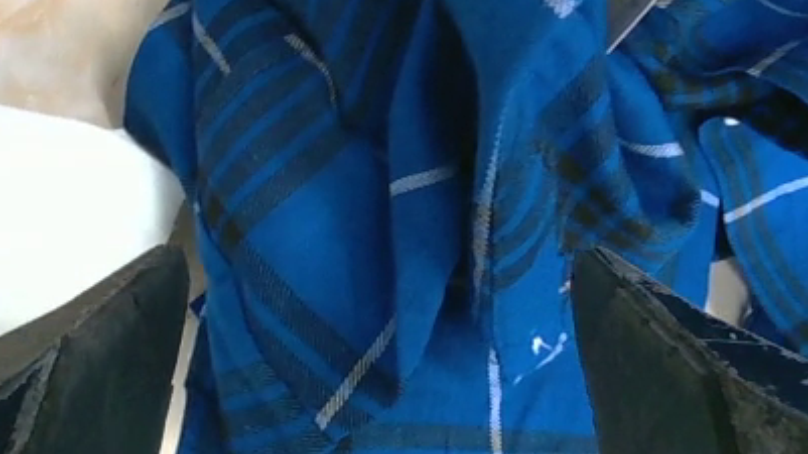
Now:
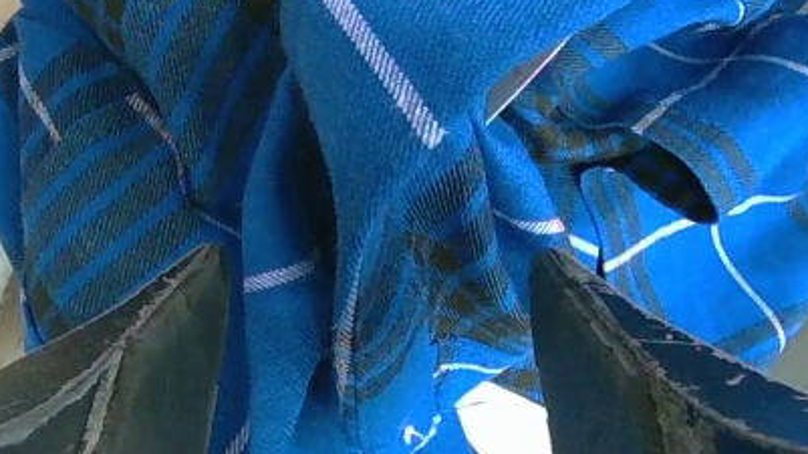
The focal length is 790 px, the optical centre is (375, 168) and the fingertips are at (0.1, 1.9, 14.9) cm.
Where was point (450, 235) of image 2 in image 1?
[574, 143]
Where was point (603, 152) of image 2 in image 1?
[721, 98]
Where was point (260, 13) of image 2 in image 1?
out of view
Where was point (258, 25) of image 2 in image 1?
out of view
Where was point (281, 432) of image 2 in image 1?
[424, 322]
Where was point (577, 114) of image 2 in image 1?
[693, 63]
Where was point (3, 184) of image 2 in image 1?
[177, 119]
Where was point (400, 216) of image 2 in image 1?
[530, 116]
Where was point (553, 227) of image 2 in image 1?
[671, 150]
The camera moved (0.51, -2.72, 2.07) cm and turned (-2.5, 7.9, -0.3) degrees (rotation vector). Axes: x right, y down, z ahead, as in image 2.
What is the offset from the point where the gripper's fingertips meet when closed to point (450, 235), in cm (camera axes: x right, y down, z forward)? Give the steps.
Match in image 1: (574, 143)
Lens distortion: small
Corrected for the turn = (574, 143) rotated by (2.5, -7.9, 0.3) degrees = (462, 110)
Disparity in y = 110 - 235 = -125 px
Pixels from centre = 110 - 168 = -58 px
Depth = (focal length * move down - pixels from centre * move ahead) / disparity = (790 * (-2.72) - (-58) * 2.07) / (-125) = (-2148.8 - (-120.06)) / (-125) = -2028.74 / (-125) = 16.2 cm
Right of the camera = (x - centre x) * depth / focal length = (450 - 375) * 16.2 / 790 = 1.5 cm
Down from the camera = (y - centre y) * depth / focal length = (235 - 168) * 16.2 / 790 = 1.4 cm
Offset = (right, down, depth) - fingertips = (1.5, 1.4, 16.2) - (0.1, 1.9, 14.9) = (1.4, -0.5, 1.3) cm
Between the fingers? maybe
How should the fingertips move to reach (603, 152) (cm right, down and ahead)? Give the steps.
Match in image 1: (721, 98)
Lens distortion: small
Corrected for the turn = (721, 98) rotated by (2.5, -7.9, 0.3) degrees = (600, 69)
Disparity in y = 69 - 152 = -83 px
Pixels from centre = 69 - 168 = -99 px
Depth = (focal length * move down - pixels from centre * move ahead) / disparity = (790 * (-2.72) - (-99) * 2.07) / (-83) = (-2148.8 - (-204.93)) / (-83) = -1943.87 / (-83) = 23.4 cm
Right of the camera = (x - centre x) * depth / focal length = (603 - 375) * 23.4 / 790 = 6.8 cm
Down from the camera = (y - centre y) * depth / focal length = (152 - 168) * 23.4 / 790 = -0.5 cm
Offset = (right, down, depth) - fingertips = (6.8, -0.5, 23.4) - (0.1, 1.9, 14.9) = (6.7, -2.4, 8.5) cm
Between the fingers? no
